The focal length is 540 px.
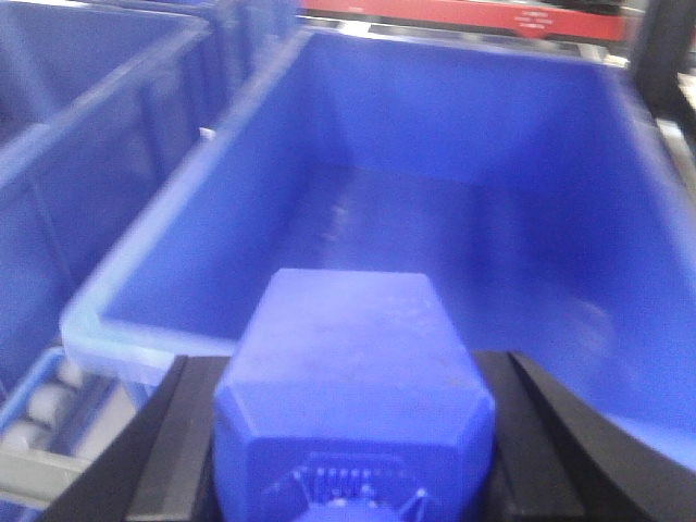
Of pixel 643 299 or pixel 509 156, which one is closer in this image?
pixel 643 299

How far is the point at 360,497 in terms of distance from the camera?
0.229ft

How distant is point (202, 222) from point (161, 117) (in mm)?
233

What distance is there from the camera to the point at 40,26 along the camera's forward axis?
67.6 centimetres

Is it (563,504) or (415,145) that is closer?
(563,504)

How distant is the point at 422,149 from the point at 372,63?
0.397 ft

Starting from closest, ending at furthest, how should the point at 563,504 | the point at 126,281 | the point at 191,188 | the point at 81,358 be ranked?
the point at 563,504 < the point at 81,358 < the point at 126,281 < the point at 191,188

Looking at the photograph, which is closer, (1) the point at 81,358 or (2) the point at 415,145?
(1) the point at 81,358

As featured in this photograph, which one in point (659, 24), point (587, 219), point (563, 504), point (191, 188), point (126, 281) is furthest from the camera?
point (659, 24)

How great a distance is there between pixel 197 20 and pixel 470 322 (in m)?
0.462

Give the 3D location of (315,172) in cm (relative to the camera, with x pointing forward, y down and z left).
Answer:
(68.4, -9.0, 4.0)

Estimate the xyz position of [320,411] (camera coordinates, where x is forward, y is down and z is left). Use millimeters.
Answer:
(73, 23, 4)

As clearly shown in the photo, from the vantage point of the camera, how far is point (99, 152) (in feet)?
1.562

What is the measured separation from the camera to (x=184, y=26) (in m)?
0.639

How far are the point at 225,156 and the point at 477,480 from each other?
372mm

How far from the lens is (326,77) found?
0.634m

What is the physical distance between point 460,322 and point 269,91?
0.917ft

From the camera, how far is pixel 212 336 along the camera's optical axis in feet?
1.429

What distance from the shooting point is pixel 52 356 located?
0.452 meters

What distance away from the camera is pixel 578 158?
59.7 cm

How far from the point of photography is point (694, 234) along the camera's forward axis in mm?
353

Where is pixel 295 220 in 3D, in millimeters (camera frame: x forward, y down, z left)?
(611, -26, 59)

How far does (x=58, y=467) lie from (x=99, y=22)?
524mm
